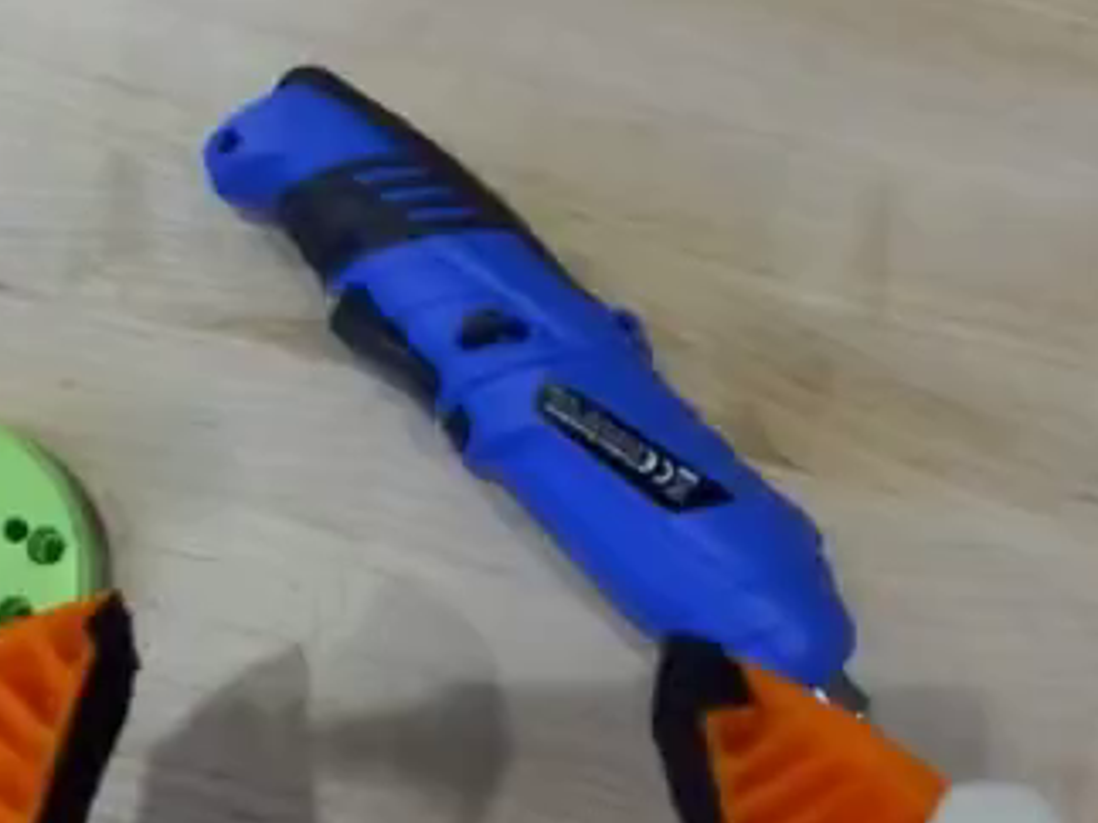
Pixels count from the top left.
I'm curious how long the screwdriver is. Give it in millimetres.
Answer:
I'd say 203 millimetres.
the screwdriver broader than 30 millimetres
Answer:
Yes
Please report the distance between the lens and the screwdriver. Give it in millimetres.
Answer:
Looks like 296 millimetres.
